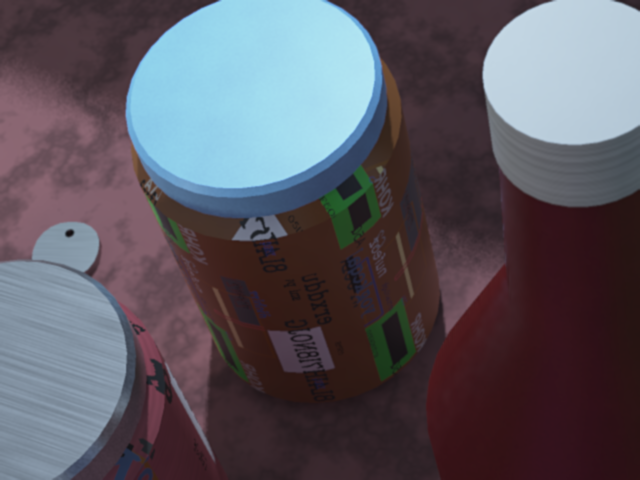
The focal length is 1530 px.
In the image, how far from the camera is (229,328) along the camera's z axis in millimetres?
524

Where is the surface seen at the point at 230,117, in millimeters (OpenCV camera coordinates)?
(-27, -37, 467)

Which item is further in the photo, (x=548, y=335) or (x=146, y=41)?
(x=146, y=41)

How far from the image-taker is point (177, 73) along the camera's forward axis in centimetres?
48.1

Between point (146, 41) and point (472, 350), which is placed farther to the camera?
point (146, 41)

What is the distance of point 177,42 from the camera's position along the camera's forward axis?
0.488 meters

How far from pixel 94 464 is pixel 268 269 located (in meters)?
0.097

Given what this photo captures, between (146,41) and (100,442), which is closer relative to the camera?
(100,442)

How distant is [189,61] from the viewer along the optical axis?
0.483 metres

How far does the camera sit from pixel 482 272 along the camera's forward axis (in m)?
0.579

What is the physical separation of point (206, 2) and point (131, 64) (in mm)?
45

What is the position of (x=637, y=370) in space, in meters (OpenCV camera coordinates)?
(0.060, 0.025, 0.290)

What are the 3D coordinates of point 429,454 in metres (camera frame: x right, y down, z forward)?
(0.039, 0.076, 0.542)

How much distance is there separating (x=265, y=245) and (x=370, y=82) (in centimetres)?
5.9

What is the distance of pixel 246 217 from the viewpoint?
0.461 m

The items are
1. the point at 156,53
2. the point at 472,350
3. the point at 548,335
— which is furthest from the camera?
the point at 156,53

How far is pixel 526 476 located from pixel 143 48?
40.5 cm

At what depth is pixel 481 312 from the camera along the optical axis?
1.026 feet

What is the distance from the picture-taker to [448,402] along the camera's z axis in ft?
1.075

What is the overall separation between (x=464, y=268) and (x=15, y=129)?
21.1cm

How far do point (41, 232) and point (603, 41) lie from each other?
1.363 feet

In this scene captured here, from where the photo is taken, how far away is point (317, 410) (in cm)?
55.9

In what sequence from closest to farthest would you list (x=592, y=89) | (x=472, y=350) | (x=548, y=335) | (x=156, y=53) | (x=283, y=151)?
1. (x=592, y=89)
2. (x=548, y=335)
3. (x=472, y=350)
4. (x=283, y=151)
5. (x=156, y=53)
